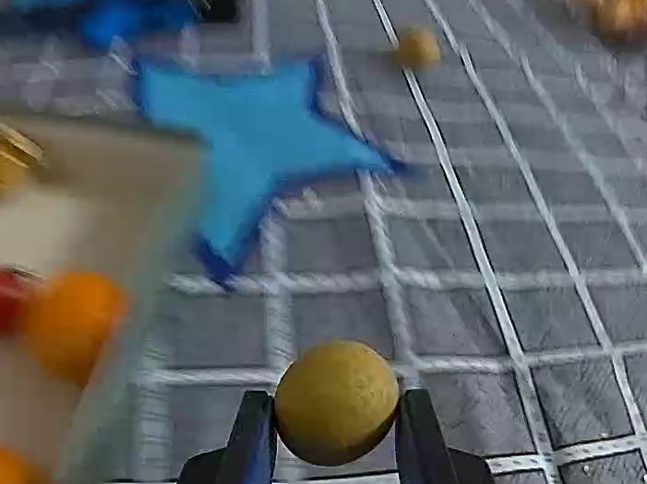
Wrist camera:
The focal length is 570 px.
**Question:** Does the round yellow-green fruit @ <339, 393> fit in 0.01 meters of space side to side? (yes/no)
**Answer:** No.

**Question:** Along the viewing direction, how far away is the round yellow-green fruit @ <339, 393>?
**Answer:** Roughly 4.3 inches.

